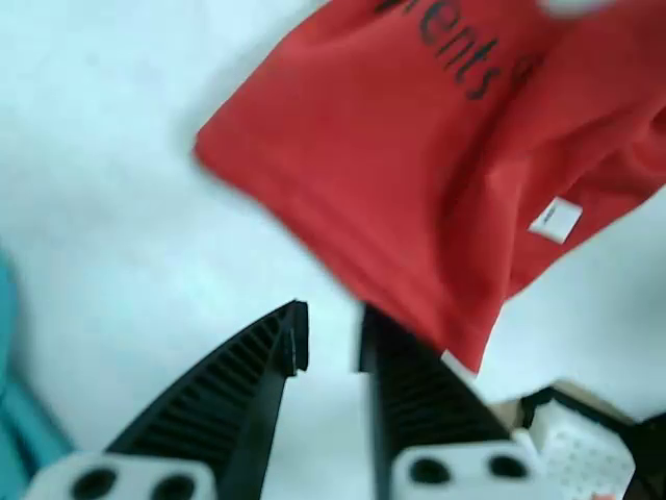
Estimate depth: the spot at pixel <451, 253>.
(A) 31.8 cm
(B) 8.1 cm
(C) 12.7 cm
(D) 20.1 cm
D
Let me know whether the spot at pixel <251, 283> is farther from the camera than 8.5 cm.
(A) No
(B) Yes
B
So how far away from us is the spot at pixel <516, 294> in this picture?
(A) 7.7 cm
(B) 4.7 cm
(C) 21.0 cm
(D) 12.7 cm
C
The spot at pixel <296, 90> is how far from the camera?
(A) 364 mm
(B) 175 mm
B
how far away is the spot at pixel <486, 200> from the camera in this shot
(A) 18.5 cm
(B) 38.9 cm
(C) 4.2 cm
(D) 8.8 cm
A
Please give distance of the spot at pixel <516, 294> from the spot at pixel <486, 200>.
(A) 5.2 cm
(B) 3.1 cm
A
